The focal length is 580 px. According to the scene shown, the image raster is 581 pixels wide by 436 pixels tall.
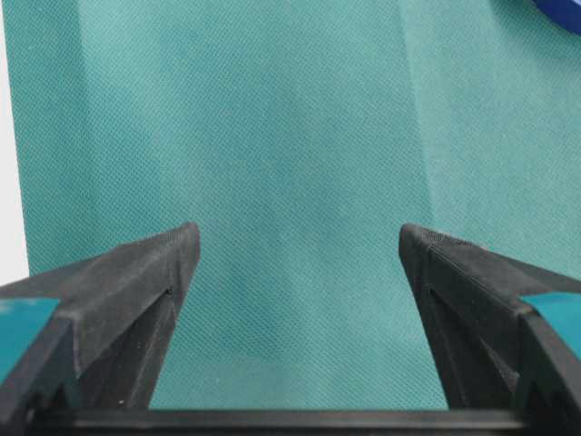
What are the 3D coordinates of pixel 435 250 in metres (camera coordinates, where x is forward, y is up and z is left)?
(0.134, -0.008, -0.036)

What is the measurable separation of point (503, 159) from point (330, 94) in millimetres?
69

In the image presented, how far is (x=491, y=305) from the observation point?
10.3 centimetres

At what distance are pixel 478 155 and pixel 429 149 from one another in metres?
0.02

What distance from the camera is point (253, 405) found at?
0.21m

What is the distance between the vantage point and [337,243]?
0.701 ft

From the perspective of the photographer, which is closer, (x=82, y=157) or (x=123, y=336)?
(x=123, y=336)

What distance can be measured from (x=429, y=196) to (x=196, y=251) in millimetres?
94

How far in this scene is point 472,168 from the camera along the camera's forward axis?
215 millimetres

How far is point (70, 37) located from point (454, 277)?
0.17 meters

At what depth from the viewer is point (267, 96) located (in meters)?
0.22

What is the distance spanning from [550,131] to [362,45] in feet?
0.25

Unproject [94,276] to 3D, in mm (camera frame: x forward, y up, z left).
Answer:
(115, -12, 37)

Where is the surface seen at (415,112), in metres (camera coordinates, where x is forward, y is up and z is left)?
(0.218, 0.038, -0.051)

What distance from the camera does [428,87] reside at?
0.716ft

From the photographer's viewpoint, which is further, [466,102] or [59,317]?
[466,102]

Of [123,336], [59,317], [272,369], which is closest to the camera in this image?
[59,317]

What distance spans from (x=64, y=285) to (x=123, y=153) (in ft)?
0.38

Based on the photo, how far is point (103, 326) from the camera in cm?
10.4

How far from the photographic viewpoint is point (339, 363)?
209 millimetres

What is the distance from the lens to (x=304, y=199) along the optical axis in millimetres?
216

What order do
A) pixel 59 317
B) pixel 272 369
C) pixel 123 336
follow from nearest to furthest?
pixel 59 317 < pixel 123 336 < pixel 272 369
